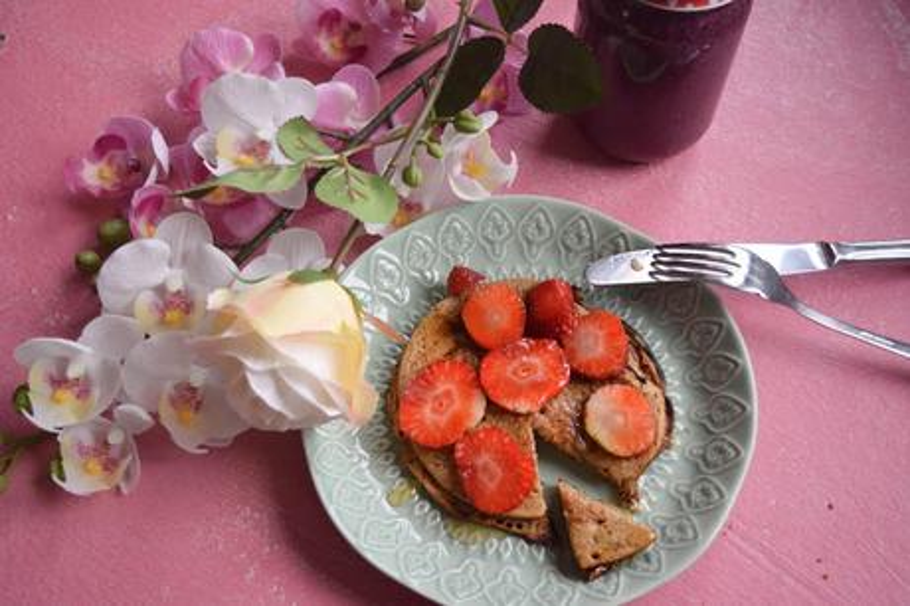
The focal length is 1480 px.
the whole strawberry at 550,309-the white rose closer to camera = the white rose
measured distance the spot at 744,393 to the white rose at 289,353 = 215 mm
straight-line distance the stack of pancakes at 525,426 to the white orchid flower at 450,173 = 125 mm
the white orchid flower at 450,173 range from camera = 703 mm
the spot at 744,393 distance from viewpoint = 674 mm
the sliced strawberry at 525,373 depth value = 679 mm
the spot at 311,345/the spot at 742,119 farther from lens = the spot at 742,119
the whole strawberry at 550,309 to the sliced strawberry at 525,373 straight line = 32 mm
